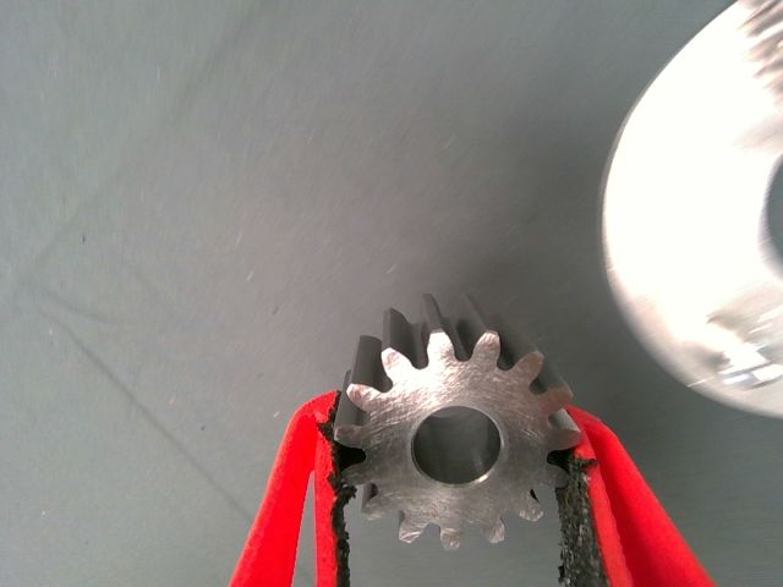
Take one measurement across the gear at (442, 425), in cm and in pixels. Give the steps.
Actual size ≈ 3.8 cm
Edges: (355, 361), (534, 494)
Apparent size = √((534 − 355)² + (494 − 361)²) = 223 px
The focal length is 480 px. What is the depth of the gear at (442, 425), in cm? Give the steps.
Depth = focal length × actual size / apparent size = 480 × 3.8 / 223 = 8.2 cm
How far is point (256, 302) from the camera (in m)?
0.173
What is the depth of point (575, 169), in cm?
14.9
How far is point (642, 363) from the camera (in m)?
0.159
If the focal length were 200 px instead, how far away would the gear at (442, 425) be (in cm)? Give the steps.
Depth = focal length × actual size / apparent size = 200 × 3.8 / 223 = 3.4 cm
